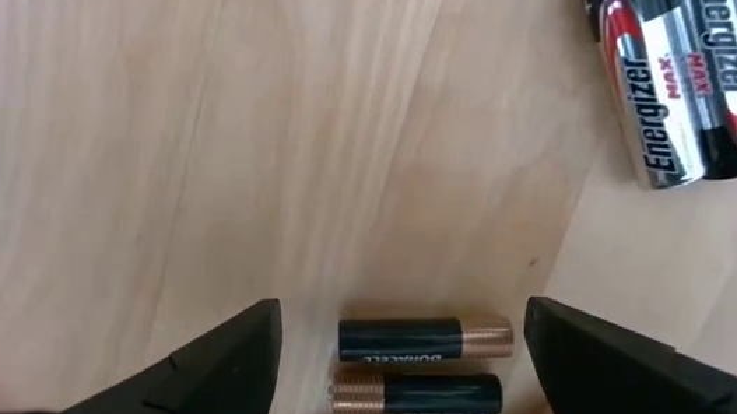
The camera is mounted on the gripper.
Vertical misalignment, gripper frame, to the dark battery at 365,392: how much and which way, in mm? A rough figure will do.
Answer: The up/down offset of the dark battery at 365,392 from the tool axis, in the gripper's frame, is 18 millimetres down.
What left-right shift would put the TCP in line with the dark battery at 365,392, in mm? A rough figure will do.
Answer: Lining my fingers up with the dark battery at 365,392 takes a sideways move of 9 millimetres to the left.
